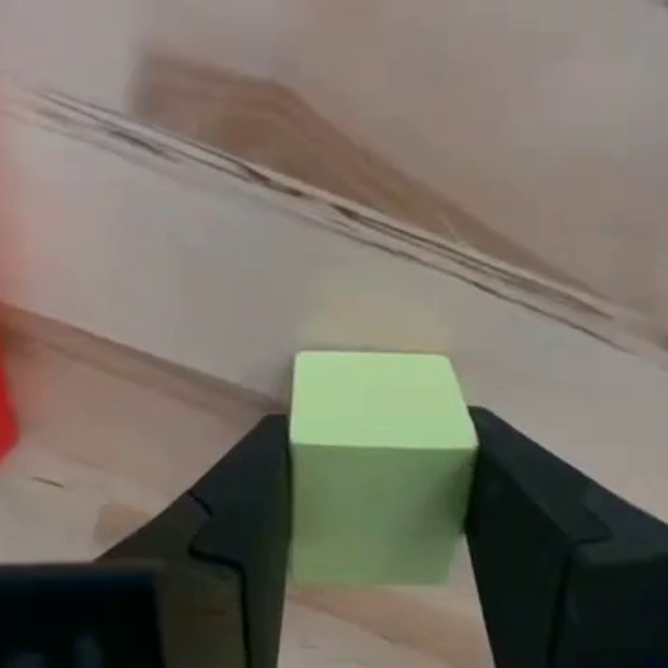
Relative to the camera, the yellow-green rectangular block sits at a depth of 4in.
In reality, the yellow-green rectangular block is 1in wide.
